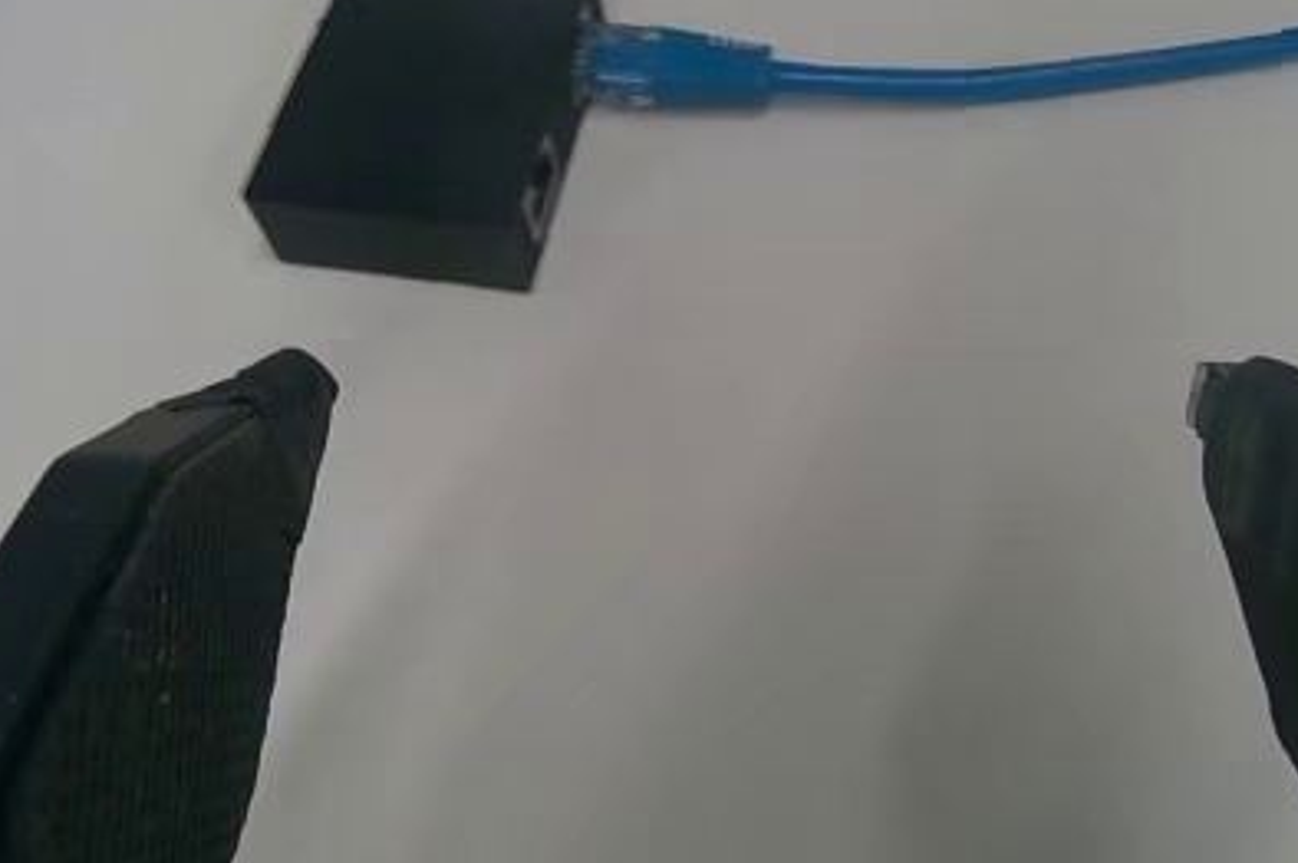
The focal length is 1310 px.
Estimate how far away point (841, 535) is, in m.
0.171
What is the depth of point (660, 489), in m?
0.181
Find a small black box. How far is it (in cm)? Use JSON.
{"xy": [420, 153], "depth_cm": 20.2}
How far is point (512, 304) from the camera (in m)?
0.203
